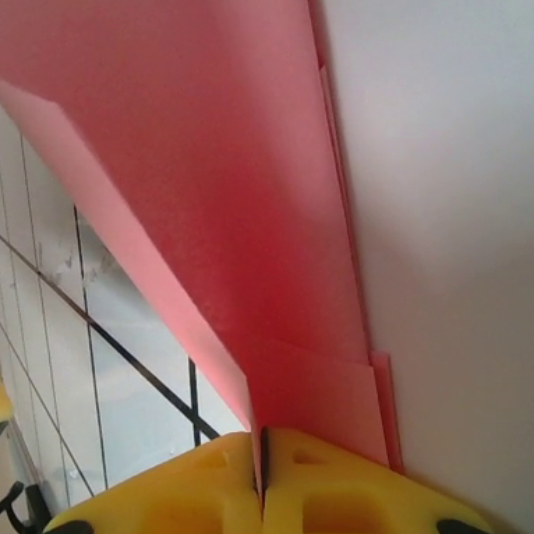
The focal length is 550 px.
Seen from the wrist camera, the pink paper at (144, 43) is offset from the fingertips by 0.6 in left.
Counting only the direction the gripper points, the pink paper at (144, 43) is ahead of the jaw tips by 0.4 in.
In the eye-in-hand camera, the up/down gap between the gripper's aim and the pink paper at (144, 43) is 2.6 in up.
